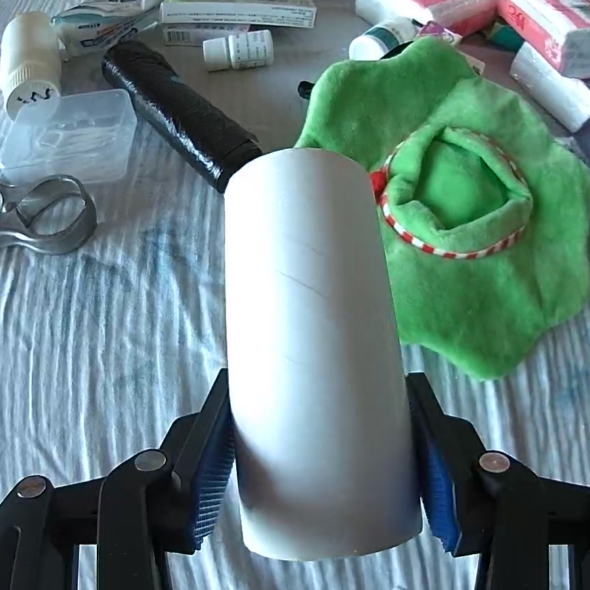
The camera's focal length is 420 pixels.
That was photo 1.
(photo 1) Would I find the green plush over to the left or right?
right
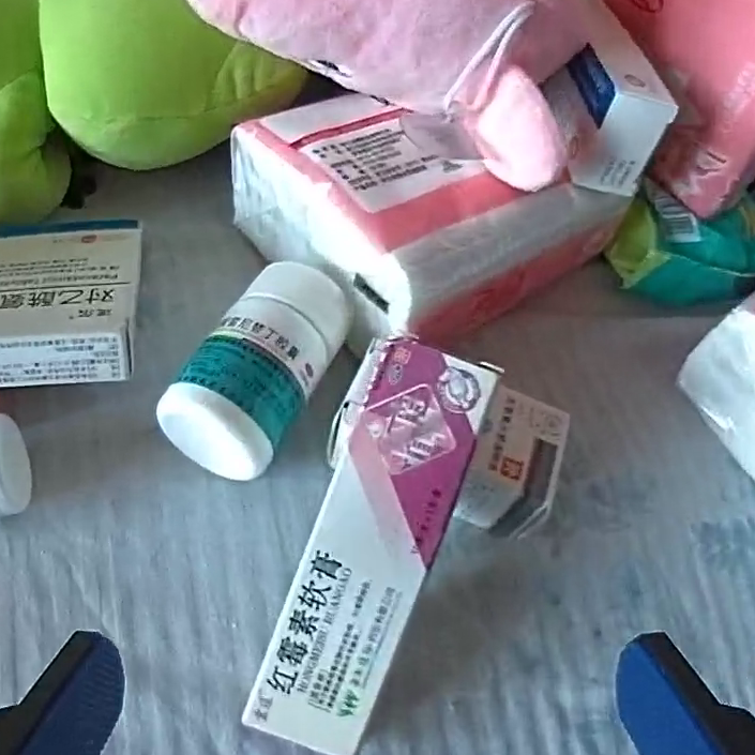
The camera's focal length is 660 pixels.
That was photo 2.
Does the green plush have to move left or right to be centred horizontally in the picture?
right
